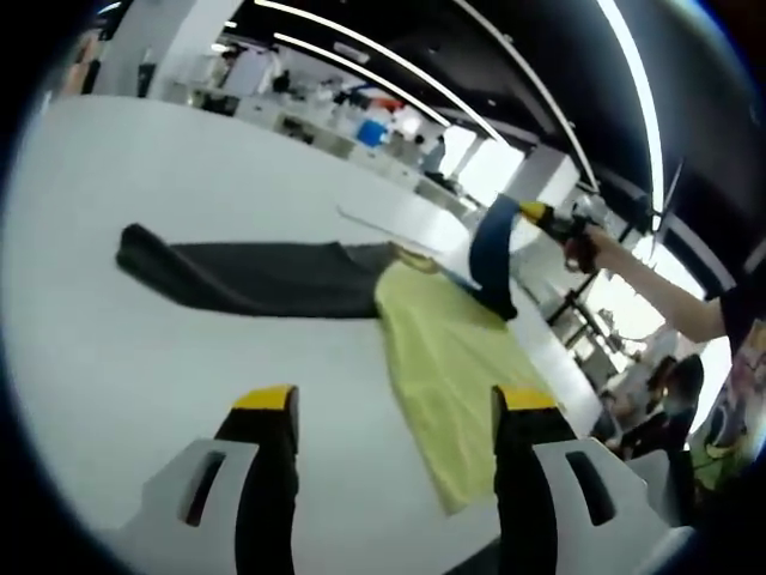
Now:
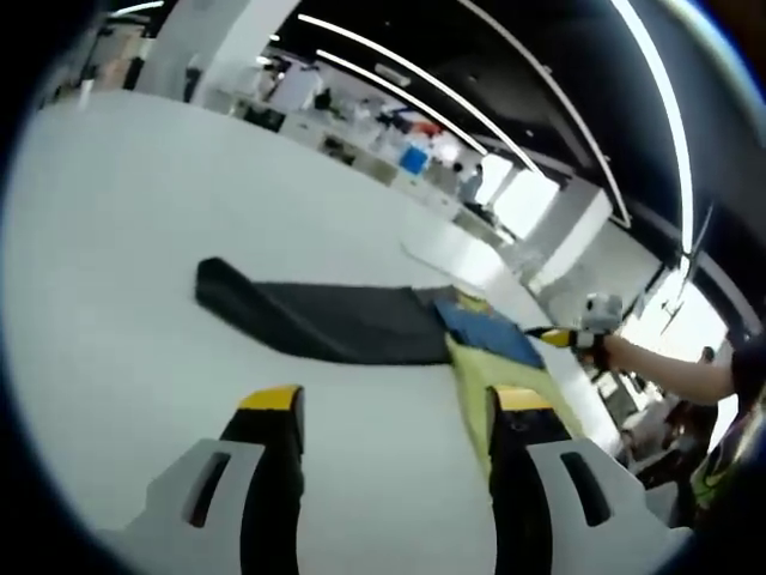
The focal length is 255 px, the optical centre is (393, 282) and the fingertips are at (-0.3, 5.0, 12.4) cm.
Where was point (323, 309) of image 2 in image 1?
[231, 266]
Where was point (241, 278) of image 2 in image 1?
[154, 240]
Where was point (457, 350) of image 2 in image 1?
[388, 305]
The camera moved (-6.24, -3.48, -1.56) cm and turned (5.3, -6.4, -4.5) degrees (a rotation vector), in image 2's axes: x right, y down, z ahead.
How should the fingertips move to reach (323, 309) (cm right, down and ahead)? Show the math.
Same point in image 1: (231, 266)
Lens distortion: too large to triangulate
Estimated depth ≈ 26.2 cm
Right of the camera ≈ -7.4 cm
Down from the camera ≈ 2.9 cm
From the fingertips = (right, down, depth) - fingertips = (-7.4, 2.9, 26.2) - (-0.3, 5.0, 12.4) = (-7.1, -2.1, 13.8) cm
Between the fingers? no
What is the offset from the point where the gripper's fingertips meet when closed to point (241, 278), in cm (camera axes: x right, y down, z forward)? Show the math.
Same point in image 1: (154, 240)
Lens distortion: too large to triangulate
Estimated depth ≈ 20.3 cm
Right of the camera ≈ -13.9 cm
Down from the camera ≈ -0.3 cm
From the fingertips = (right, down, depth) - fingertips = (-13.9, -0.3, 20.3) - (-0.3, 5.0, 12.4) = (-13.6, -5.3, 7.9) cm
Between the fingers? no
